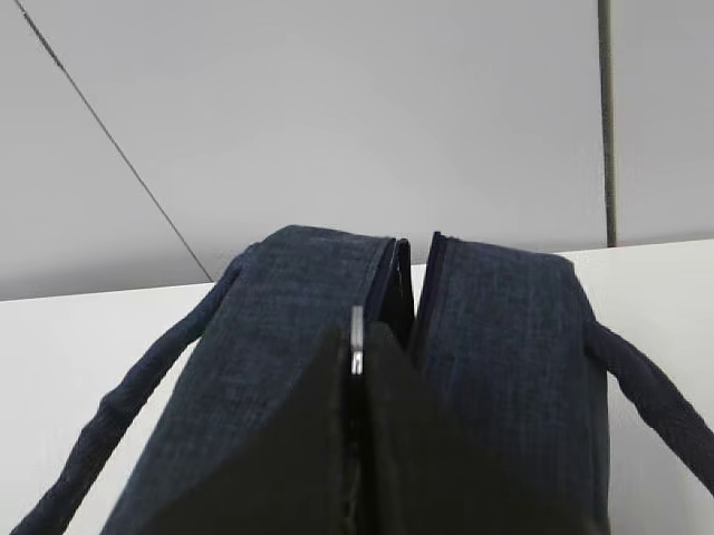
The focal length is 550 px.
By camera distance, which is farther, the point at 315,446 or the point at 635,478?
the point at 635,478

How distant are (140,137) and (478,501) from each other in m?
0.516

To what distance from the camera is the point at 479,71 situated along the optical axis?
0.412m

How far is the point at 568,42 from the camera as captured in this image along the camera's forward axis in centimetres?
38.5

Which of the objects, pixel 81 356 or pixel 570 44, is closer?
pixel 570 44

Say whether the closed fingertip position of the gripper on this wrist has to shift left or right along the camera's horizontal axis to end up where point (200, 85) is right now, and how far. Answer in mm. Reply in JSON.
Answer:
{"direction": "left", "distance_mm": 132}

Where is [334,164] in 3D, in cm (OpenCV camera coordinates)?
(-2.3, -7.6, 50.1)

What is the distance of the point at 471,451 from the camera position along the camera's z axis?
0.074 metres

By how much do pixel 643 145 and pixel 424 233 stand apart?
0.210 meters

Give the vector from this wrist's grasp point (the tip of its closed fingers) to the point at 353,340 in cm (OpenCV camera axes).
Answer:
(0.0, -0.7, -1.1)

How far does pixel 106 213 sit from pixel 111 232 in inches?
1.18

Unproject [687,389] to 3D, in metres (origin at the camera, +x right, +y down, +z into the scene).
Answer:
(0.203, 0.088, 0.342)

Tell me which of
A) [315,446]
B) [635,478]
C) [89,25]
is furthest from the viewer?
[89,25]

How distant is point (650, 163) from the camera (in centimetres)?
41.6

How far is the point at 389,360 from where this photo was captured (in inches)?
3.96

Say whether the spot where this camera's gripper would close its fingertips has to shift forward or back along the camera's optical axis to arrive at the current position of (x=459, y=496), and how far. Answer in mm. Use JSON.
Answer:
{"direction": "back", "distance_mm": 59}

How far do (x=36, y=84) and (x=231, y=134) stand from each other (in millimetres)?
173

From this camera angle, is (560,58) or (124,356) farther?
(124,356)

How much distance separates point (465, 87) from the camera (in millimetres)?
423

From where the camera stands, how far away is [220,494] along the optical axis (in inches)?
2.49

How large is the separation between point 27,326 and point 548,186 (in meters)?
0.582

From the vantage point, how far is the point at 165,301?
1.914 feet

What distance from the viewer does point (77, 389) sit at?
527 mm

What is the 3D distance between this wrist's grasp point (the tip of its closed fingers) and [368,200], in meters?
0.412

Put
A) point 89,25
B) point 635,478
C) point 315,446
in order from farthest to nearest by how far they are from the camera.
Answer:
1. point 89,25
2. point 635,478
3. point 315,446

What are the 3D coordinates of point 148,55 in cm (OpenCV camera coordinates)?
(-17.0, -15.6, 44.5)

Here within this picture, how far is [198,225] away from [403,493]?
560 millimetres
